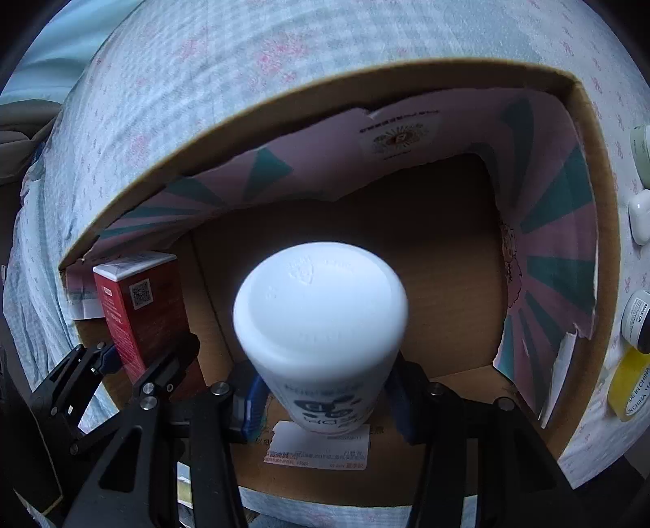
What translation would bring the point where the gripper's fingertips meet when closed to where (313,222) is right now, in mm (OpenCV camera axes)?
(-8, -70, 22)

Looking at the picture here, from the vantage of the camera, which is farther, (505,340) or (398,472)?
(505,340)

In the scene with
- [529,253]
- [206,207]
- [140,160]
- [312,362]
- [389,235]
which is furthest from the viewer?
[140,160]

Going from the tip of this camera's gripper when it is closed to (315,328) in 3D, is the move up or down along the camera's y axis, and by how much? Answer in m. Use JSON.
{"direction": "up", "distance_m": 0.023}

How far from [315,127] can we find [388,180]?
0.084 metres

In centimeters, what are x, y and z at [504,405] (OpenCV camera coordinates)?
(6.3, 4.5, 6.2)

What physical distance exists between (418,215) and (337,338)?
0.101m

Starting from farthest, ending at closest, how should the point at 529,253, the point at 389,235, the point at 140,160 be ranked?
1. the point at 140,160
2. the point at 389,235
3. the point at 529,253

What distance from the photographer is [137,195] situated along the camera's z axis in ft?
0.239

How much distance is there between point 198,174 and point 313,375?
0.237 ft

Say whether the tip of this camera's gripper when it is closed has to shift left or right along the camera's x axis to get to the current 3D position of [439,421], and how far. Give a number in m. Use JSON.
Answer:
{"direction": "right", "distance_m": 0.034}

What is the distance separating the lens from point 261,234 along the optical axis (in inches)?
6.38

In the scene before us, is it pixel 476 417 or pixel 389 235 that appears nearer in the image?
pixel 476 417

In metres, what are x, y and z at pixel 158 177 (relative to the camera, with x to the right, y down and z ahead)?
(-0.057, -0.034, 0.066)

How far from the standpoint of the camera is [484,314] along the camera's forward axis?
0.453 feet

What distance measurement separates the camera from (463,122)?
0.210ft

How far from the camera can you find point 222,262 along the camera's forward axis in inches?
6.97

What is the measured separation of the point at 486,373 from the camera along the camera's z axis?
130 millimetres

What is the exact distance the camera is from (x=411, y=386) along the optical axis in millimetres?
83

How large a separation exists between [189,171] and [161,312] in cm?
7.8

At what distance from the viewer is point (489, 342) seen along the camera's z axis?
0.140 m

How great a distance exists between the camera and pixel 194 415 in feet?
0.210

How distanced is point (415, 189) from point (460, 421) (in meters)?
0.119

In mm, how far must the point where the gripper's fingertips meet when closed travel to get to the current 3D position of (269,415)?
83

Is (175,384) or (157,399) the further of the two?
(175,384)

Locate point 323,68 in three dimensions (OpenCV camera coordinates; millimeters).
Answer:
(-1, -139, 122)
